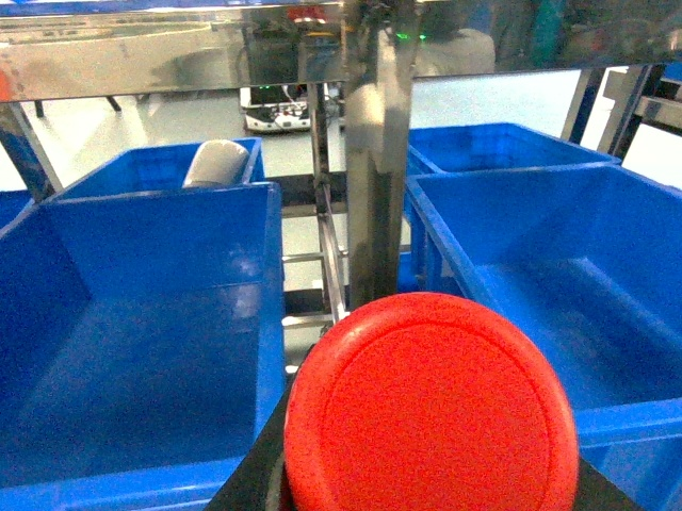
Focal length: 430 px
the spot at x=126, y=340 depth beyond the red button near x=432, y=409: 55.8 cm.
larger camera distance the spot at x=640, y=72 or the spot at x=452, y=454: The spot at x=640, y=72.
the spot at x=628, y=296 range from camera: 66.1 cm.
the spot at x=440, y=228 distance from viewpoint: 51.8 cm.
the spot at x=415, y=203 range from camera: 59.7 cm.
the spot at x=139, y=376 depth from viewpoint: 55.9 cm.
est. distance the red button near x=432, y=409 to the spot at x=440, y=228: 47.1 cm.
